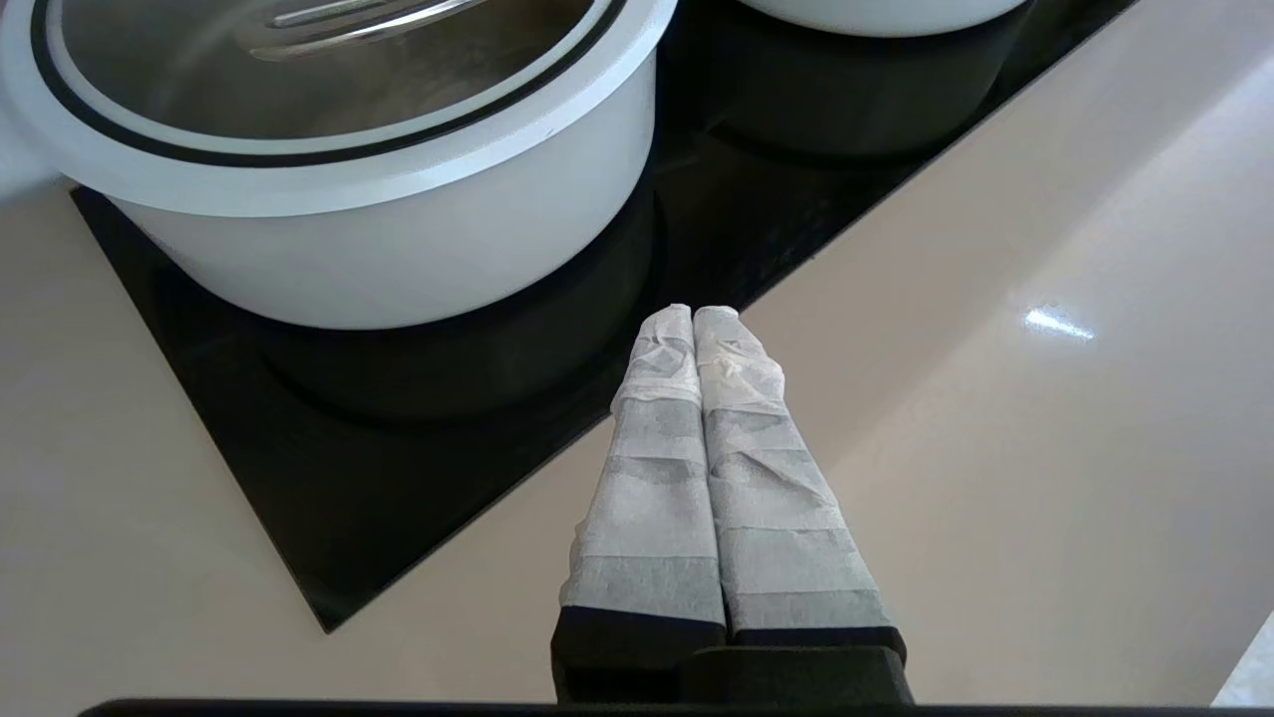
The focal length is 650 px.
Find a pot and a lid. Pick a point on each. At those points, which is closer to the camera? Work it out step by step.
Pot: pixel (369, 167), depth ≈ 25.5 cm
Lid: pixel (219, 76), depth ≈ 43.1 cm
Comparison: 25.5 < 43.1
Closer to the camera: pot
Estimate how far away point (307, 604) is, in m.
0.29
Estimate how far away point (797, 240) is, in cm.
39.2
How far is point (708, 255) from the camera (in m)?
0.39
